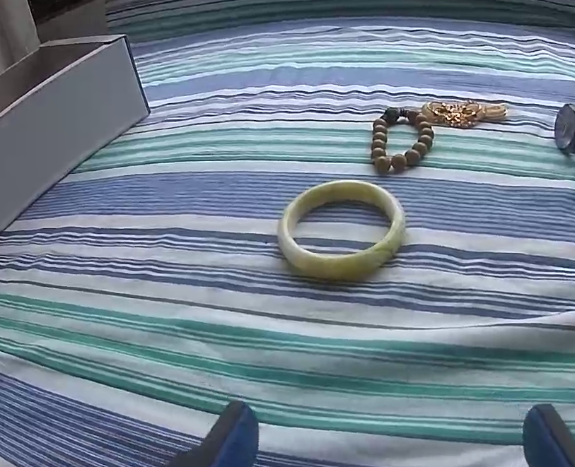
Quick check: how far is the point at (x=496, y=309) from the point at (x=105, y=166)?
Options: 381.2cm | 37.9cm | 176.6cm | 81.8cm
37.9cm

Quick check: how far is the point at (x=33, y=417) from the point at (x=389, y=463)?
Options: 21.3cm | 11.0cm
21.3cm

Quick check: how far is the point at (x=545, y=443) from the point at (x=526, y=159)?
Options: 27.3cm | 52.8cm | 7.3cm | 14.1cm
27.3cm

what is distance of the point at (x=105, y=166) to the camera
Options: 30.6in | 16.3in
16.3in

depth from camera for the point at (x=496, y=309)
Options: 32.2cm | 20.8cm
20.8cm

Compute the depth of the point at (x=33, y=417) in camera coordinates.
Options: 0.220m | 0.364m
0.220m

